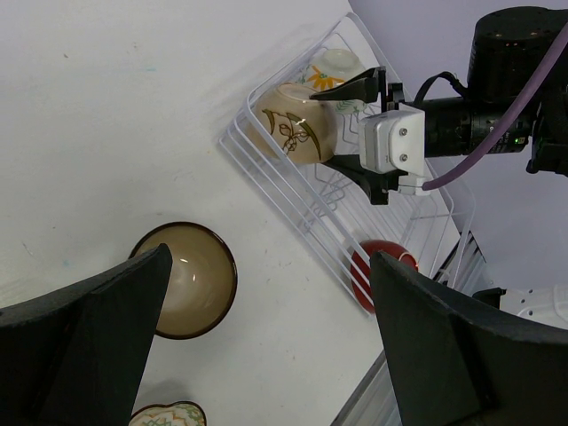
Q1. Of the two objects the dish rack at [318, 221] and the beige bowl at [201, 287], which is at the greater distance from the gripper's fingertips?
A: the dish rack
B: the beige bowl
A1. A

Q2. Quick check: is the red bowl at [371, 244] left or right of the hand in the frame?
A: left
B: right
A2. B

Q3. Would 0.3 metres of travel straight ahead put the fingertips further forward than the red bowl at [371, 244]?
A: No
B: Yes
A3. B

